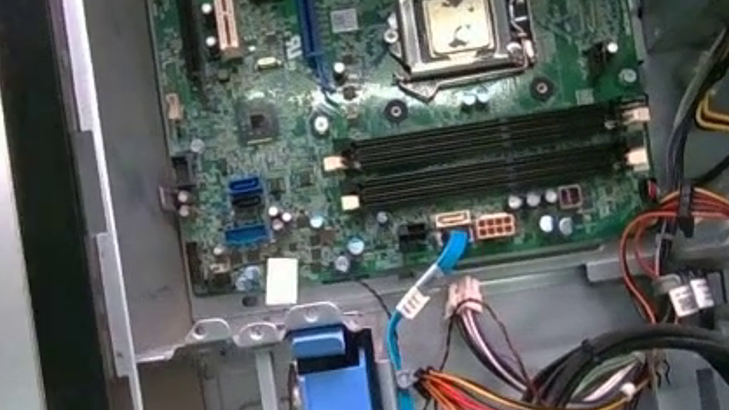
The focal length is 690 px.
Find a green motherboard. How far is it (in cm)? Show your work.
Location: (398, 58)
Endpoints: (161, 83), (631, 30)
Span in the image = √((631 - 161)² + (83 - 30)²) = 473 px
Physical span ≈ 24.3 cm
Depth = focal length × physical span / span in the image = 690 × 24.3 / 473 = 35.4 cm
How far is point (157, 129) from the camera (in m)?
0.35
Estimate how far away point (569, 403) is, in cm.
31.7
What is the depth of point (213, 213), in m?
0.36
